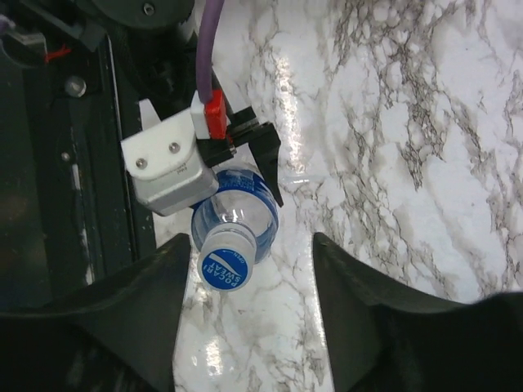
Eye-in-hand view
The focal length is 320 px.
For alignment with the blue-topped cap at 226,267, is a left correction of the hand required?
Yes.
